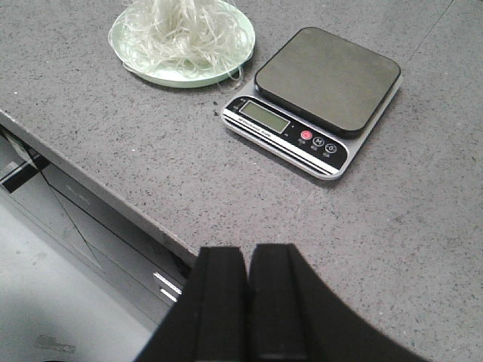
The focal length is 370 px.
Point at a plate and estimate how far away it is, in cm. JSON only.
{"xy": [167, 77], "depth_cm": 44.4}
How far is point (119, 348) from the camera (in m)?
1.083
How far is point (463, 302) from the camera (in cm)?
32.4
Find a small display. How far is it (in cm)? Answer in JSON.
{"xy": [252, 109], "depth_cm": 40.9}
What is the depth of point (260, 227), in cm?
35.1
